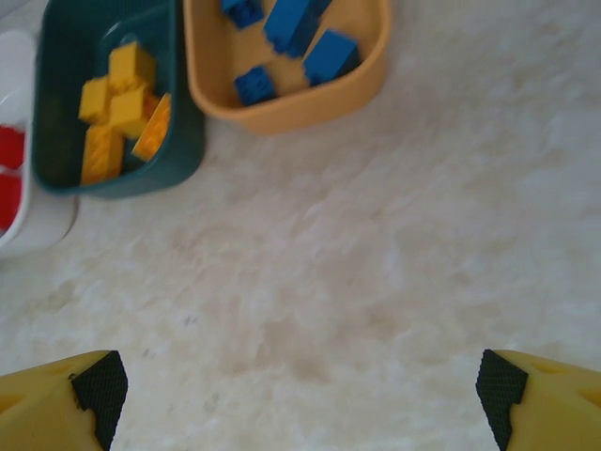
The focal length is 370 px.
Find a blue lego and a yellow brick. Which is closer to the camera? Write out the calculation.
Blue lego: pixel (332, 58), depth: about 30.0 cm
Yellow brick: pixel (132, 68), depth: about 37.1 cm
Comparison: 30.0 < 37.1
Closer to the camera: blue lego
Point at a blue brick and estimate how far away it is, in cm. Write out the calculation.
Position in the image: (255, 88)
Edge pixels: (237, 92), (271, 80)
Size in the image = sqrt((271 - 237)^2 + (92 - 80)^2) = 36 px
Actual size: about 3.2 cm
Depth = focal length * actual size / size in the image = 370 * 3.2 / 36 = 32.9 cm
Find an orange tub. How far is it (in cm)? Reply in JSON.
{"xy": [223, 52], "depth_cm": 36.3}
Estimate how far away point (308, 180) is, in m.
0.324
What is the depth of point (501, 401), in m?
0.084
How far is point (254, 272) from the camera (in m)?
0.324
